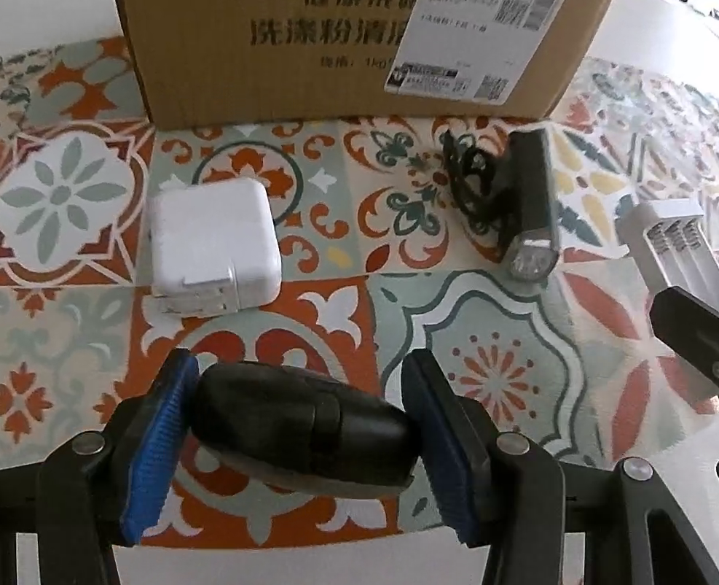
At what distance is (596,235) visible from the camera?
216 millimetres

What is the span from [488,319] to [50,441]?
180 mm

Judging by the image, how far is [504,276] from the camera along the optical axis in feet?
0.639

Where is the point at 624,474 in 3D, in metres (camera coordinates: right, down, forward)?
(0.051, 0.035, 0.069)

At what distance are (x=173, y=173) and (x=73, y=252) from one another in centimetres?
6.0

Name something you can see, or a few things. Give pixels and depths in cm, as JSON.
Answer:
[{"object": "mouse", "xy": [300, 431], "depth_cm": 9.1}]

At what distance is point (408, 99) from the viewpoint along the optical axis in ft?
0.710

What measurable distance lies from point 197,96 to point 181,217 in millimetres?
76

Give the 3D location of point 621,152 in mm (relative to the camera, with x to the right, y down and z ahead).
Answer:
(180, -87, 255)

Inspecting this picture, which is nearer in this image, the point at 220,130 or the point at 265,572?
the point at 265,572

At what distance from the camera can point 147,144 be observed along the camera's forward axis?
0.648ft

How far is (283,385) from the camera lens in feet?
0.317

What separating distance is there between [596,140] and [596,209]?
0.064 m

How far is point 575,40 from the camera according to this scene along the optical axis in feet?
0.628

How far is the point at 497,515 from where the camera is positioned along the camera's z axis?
0.067 m

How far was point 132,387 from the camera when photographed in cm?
14.7

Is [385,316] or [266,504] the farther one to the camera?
[385,316]

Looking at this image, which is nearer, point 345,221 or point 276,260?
point 276,260
